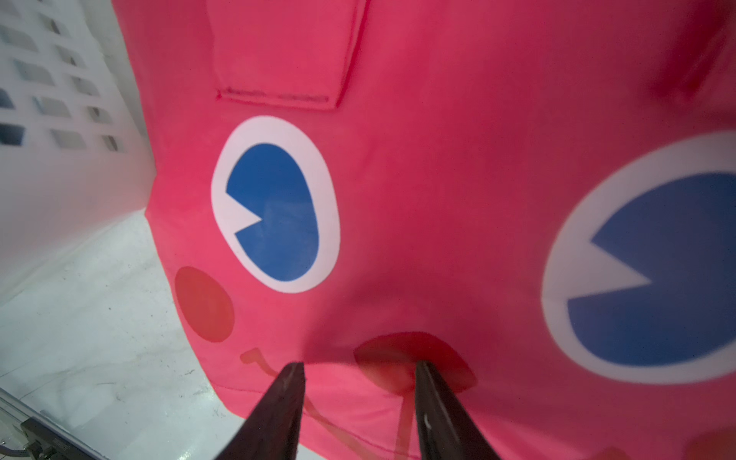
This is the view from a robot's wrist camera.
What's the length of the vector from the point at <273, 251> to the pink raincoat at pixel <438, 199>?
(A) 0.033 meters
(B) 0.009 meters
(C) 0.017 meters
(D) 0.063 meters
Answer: D
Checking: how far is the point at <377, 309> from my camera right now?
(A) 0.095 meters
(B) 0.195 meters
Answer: A
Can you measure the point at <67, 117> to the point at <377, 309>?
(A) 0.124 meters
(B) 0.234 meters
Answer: A
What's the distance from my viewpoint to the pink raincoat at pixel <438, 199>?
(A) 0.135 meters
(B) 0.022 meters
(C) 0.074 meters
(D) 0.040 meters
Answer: C
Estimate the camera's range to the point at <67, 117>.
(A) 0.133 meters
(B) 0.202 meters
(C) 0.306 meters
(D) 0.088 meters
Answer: D
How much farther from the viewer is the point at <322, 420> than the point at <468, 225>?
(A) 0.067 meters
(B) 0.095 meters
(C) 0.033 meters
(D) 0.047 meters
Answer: D
